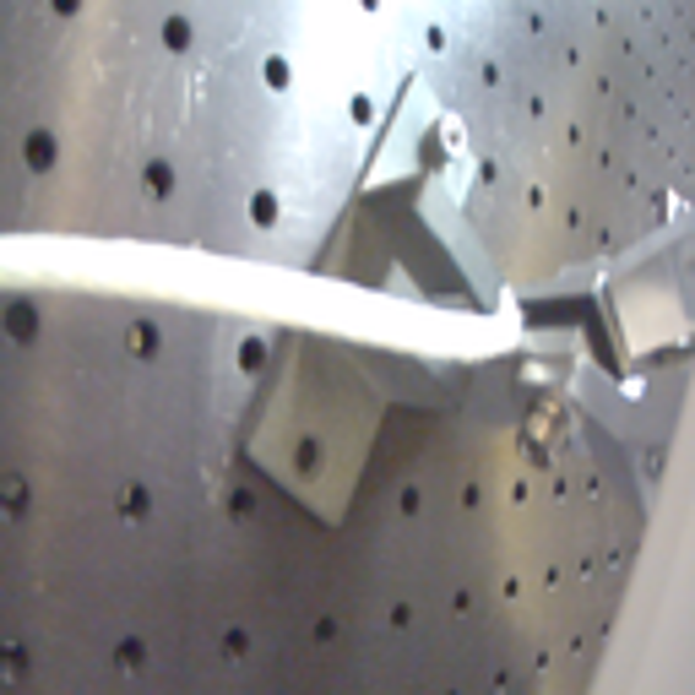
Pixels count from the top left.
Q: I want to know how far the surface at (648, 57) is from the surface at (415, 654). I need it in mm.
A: approximately 236mm
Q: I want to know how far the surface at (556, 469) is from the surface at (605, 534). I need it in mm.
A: approximately 48mm
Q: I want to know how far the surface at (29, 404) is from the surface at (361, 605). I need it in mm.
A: approximately 88mm
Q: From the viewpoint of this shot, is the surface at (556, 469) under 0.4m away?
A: yes
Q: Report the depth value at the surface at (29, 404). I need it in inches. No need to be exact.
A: approximately 4in
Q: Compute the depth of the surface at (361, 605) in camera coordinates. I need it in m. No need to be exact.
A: approximately 0.14m
